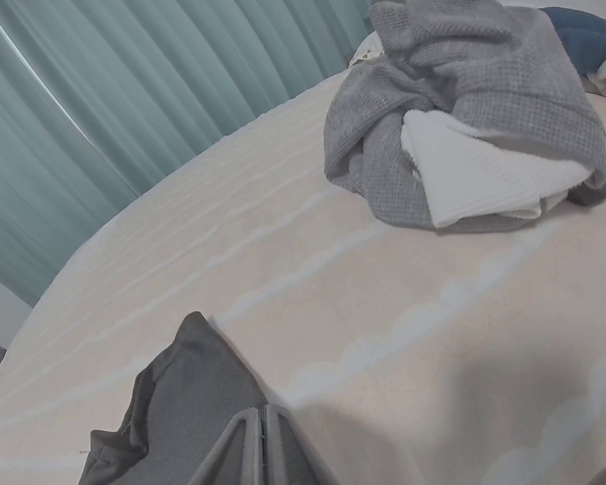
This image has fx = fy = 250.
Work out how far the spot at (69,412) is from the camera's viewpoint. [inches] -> 6
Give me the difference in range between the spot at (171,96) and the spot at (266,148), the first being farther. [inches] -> 22
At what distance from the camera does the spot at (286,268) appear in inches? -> 7
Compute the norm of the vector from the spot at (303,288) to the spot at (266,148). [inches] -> 15
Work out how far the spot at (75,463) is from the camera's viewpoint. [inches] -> 4
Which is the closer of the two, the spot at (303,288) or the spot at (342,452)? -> spot at (342,452)
